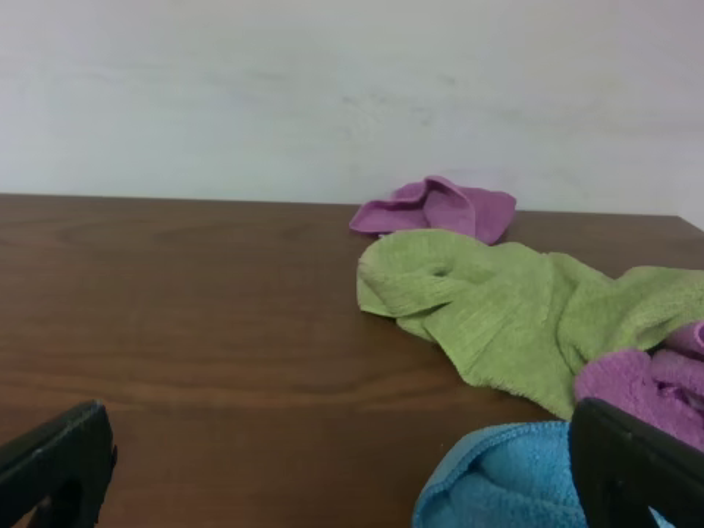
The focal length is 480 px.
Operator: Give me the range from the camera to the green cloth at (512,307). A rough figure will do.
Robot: 0.37 m
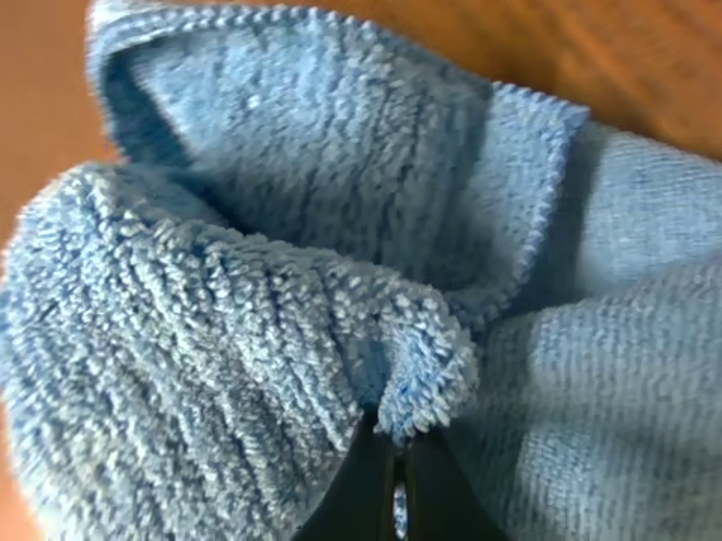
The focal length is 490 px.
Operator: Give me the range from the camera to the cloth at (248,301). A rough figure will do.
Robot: 0.10 m
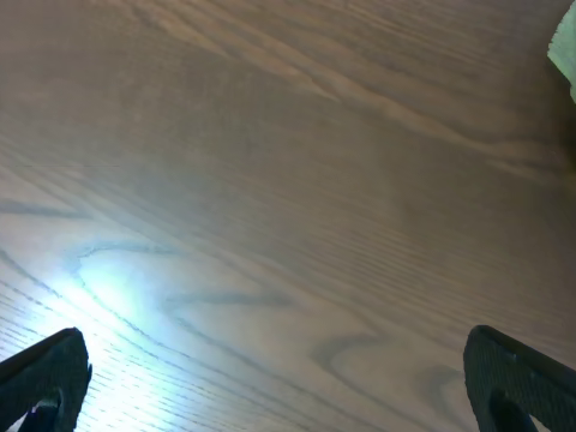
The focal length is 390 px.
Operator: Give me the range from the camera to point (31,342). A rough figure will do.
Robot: 0.33 m
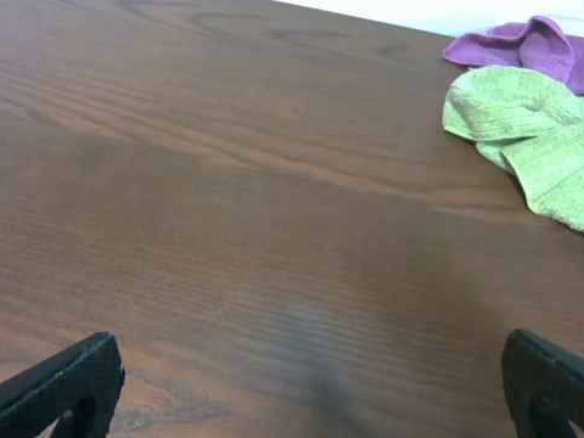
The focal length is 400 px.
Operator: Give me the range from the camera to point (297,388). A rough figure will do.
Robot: 0.21 m
